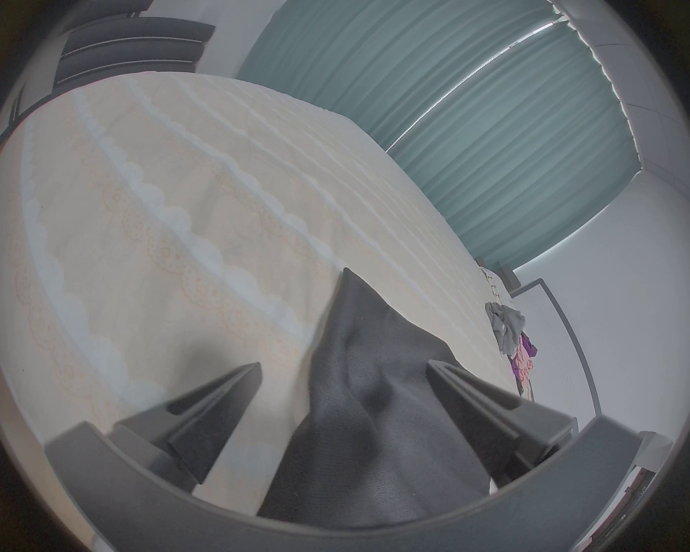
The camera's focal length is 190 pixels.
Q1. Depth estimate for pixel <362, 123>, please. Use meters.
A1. 1.189 m.

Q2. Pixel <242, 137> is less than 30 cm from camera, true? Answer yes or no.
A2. Yes.

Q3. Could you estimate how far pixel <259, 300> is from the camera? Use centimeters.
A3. 10.2 cm.

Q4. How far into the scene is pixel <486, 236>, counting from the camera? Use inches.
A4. 56.6 in.

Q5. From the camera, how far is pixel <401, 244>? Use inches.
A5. 11.7 in.

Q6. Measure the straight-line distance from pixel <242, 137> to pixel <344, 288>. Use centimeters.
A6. 20.2 cm.

